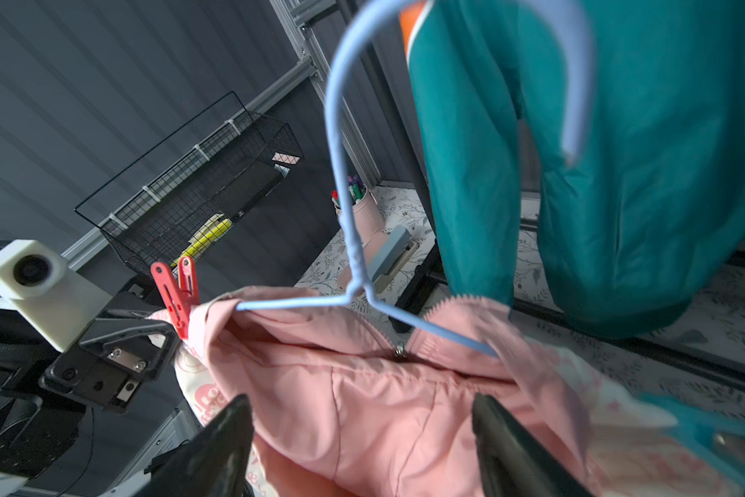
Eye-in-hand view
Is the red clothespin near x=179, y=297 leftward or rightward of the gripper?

Left

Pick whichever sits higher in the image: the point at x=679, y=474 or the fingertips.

The fingertips

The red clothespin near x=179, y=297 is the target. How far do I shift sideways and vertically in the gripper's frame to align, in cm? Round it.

Left by 13 cm / down by 3 cm

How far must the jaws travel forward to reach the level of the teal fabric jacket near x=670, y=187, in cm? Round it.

14 cm

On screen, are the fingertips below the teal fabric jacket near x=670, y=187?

Yes

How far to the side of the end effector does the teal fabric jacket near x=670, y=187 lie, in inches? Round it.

Right by 9 in

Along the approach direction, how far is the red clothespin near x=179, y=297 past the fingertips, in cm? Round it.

10 cm

